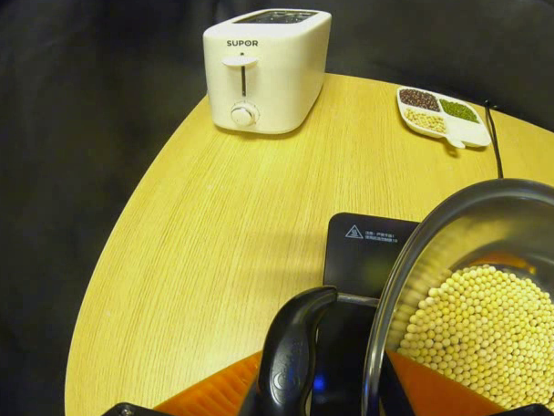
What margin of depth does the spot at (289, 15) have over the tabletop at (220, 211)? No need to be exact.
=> 6 centimeters
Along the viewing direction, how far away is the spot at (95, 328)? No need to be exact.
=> 21 centimeters
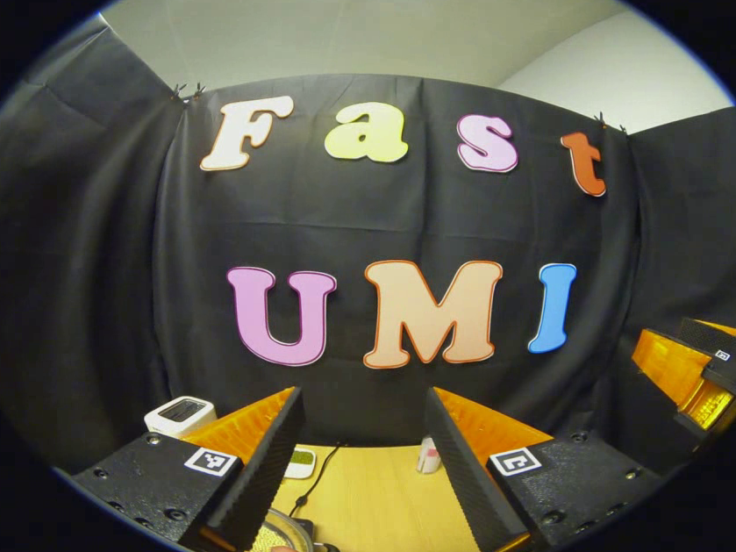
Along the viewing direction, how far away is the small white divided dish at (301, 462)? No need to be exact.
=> 58 centimeters
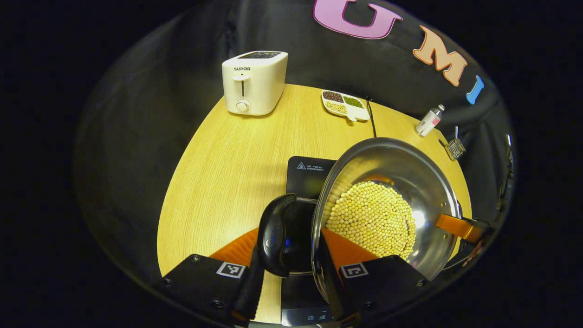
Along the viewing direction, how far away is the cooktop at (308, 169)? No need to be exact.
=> 22 centimeters
